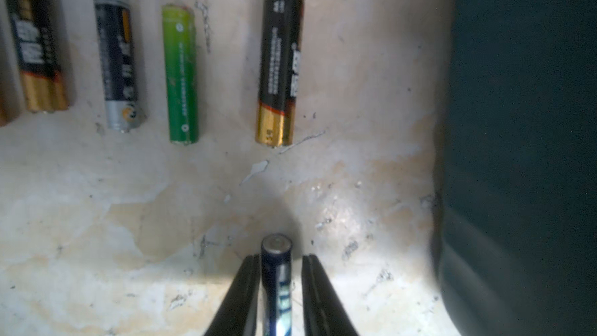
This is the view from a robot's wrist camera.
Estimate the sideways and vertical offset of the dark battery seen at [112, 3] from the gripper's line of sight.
Left 0.056 m, then up 0.091 m.
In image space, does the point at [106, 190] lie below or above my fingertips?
Above.
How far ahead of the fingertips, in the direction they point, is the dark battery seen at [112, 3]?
0.020 m.
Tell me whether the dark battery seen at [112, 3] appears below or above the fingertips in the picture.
Above.
